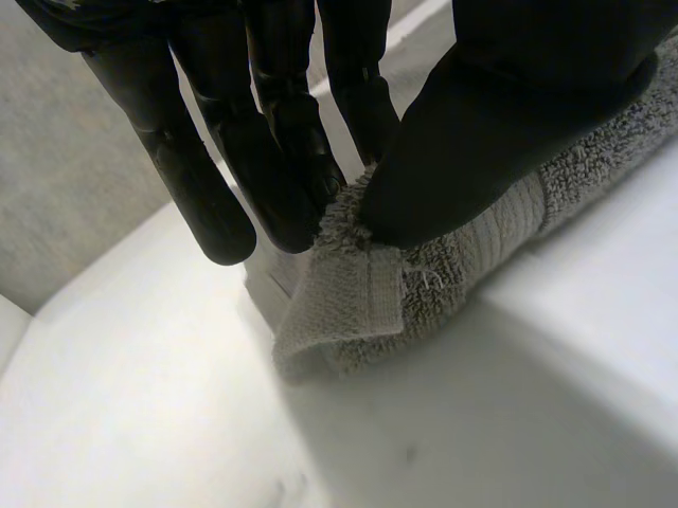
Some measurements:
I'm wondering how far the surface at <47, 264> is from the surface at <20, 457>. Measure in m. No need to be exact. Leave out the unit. 0.39
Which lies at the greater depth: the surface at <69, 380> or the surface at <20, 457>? surface at <69, 380>
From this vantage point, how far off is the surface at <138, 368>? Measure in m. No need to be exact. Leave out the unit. 0.28
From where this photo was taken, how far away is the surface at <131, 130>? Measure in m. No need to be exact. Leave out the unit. 0.58
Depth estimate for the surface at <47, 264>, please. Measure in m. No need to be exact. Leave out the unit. 0.59
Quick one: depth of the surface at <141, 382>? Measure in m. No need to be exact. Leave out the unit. 0.26
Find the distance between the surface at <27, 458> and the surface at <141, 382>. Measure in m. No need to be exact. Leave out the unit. 0.10
